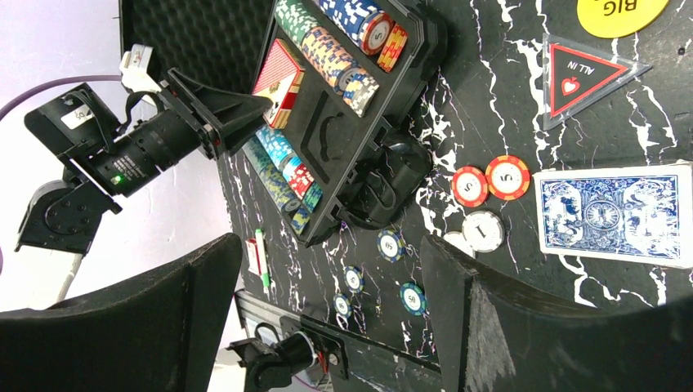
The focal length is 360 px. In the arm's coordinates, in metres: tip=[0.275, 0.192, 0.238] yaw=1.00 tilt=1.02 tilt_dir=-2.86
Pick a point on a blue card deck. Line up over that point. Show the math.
Blue card deck: pixel (614, 212)
Spot straight below the gripper: (536, 175)
Error right in the image: about 0.055 m
Error up in the image: about -0.017 m
Image right, in the arm's axes = (cos(yaw), sin(yaw)) = (cos(1.00), sin(1.00)) = (0.540, 0.841)
Image up, in the arm's axes = (-sin(yaw), cos(yaw)) = (-0.841, 0.540)
Move = error right * image right + error up * image up = 0.055 * (0.540, 0.841) + (-0.017) * (-0.841, 0.540) = (0.044, 0.037) m
Target = tip + move = (0.275, 0.192) + (0.044, 0.037) = (0.319, 0.229) m
Distance to move = sqrt(0.044^2 + 0.037^2) = 0.057 m
Already lined up (within 0.02 m)? 0.057 >= 0.02, so no
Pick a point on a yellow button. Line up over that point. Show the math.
Yellow button: pixel (612, 18)
Spot straight below the gripper: (536, 175)
Error right in the image: about 0.028 m
Error up in the image: about 0.110 m
Image right, in the arm's axes = (cos(yaw), sin(yaw)) = (cos(1.00), sin(1.00)) = (0.540, 0.841)
Image up, in the arm's axes = (-sin(yaw), cos(yaw)) = (-0.841, 0.540)
Move = error right * image right + error up * image up = 0.028 * (0.540, 0.841) + 0.110 * (-0.841, 0.540) = (-0.077, 0.083) m
Target = tip + move = (0.275, 0.192) + (-0.077, 0.083) = (0.198, 0.275) m
Distance to move = sqrt((-0.077)^2 + 0.083^2) = 0.113 m
Already lined up (within 0.02 m)? 0.113 >= 0.02, so no
